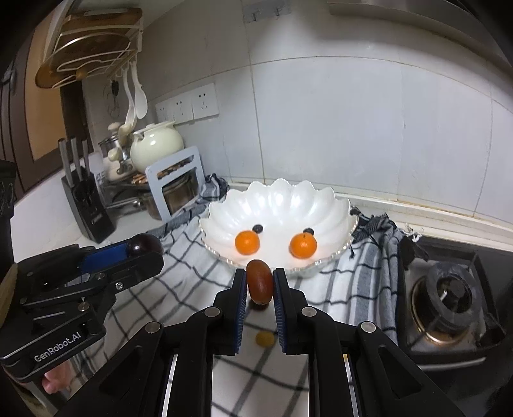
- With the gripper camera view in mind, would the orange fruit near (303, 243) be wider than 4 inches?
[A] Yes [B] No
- [B] No
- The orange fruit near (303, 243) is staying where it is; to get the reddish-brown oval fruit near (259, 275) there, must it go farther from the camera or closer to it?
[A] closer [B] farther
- [B] farther
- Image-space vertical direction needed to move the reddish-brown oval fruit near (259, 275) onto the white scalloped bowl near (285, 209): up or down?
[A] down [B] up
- [B] up
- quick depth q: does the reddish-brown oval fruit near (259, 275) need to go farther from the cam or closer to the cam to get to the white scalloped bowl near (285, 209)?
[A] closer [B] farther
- [B] farther
